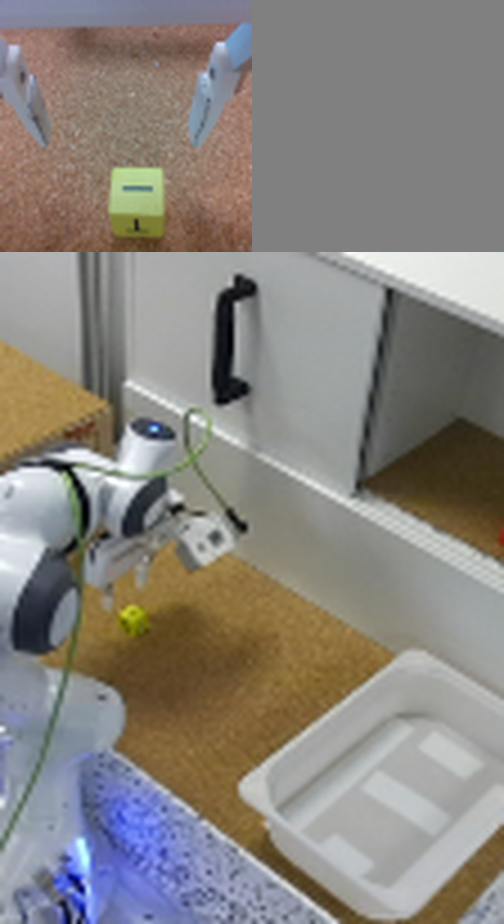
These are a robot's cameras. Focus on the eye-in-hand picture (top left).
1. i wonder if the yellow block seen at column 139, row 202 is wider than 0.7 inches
yes
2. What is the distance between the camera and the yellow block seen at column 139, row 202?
19.8 centimetres
